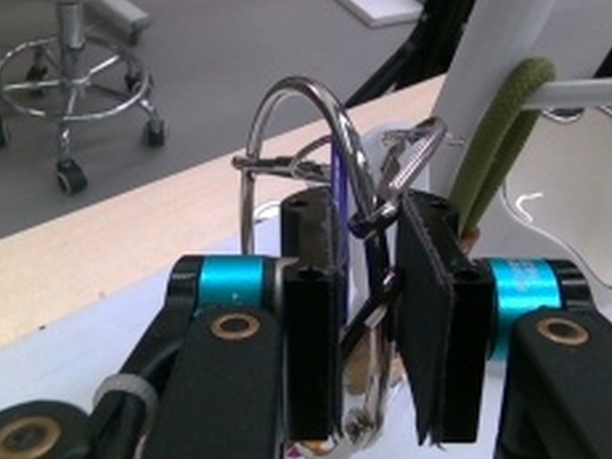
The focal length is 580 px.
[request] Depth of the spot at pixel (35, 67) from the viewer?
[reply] 1.318m.
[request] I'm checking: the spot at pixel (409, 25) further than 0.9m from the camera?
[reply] Yes.
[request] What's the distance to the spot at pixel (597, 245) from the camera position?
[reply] 0.356m.
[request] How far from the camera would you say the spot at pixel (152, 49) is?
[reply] 1.585m.
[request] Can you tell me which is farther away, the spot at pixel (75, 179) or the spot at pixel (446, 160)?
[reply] The spot at pixel (75, 179).
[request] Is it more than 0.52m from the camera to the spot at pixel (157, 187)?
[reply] No.
